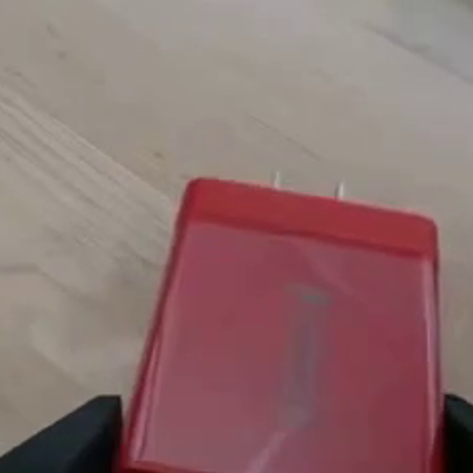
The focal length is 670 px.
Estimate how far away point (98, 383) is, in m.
0.122
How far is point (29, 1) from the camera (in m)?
0.191
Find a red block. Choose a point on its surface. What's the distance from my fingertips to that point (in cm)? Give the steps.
Where the fingertips would meet: at (270, 420), depth ≈ 10.9 cm
Red block: at (290, 374), depth ≈ 9.7 cm
Ahead = object depth − fingertip depth = 9.7 − 10.9 = -1.2 cm
Right of the fingertips ≈ 0.2 cm
Down from the fingertips ≈ -0.9 cm
Straight-line distance = √(ahead² + right² + down²) = √((-1.2)² + 0.2² + (-0.9)²) = 1.5 cm
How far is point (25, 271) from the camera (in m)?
0.135
